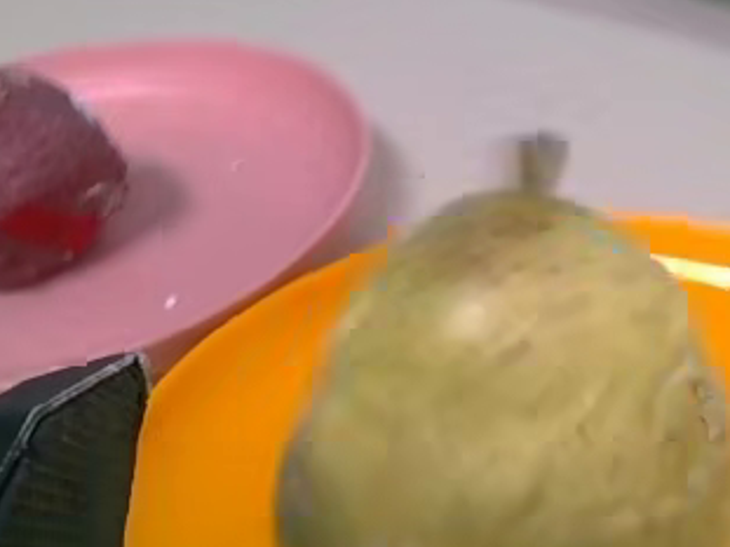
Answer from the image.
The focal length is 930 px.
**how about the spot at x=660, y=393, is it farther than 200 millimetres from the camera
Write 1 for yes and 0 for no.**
0

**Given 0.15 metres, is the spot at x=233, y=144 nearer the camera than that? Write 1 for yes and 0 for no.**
0

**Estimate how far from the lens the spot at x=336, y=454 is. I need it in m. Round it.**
about 0.13 metres

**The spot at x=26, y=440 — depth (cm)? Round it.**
about 7 centimetres

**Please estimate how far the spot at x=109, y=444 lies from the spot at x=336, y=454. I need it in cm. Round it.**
about 5 centimetres

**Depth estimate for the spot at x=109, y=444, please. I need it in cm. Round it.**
about 9 centimetres

